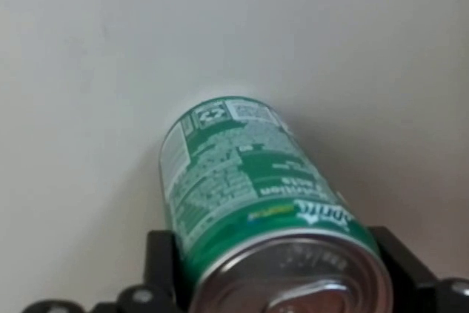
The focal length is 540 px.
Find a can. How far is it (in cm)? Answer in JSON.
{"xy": [284, 268], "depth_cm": 13.6}
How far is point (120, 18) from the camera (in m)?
0.199
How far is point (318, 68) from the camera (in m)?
0.215
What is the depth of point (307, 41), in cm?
21.0
